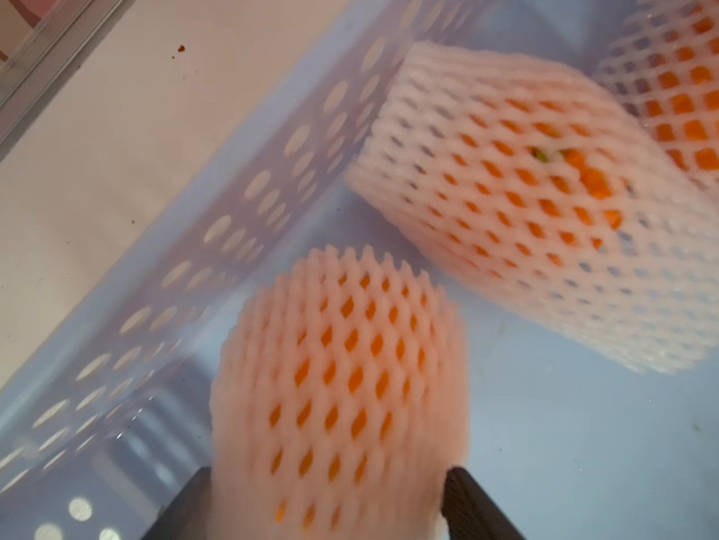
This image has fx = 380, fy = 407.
(1) How far away does point x=329, y=102 sit from the point where this was shot? (in cm)
Solution: 9.8 cm.
(2) Depth reading at point x=166, y=180? (in cm)
Solution: 15.9 cm.
(3) Find the distance between point x=234, y=77 and the camera. (in cm)
Solution: 16.5 cm.
(4) Say how much deeper point x=674, y=523 sits than point x=238, y=152. (in cm)
Solution: 8.9 cm.
(5) Is point x=469, y=254 in front of point x=622, y=36, as seen from the camera?
Solution: Yes.
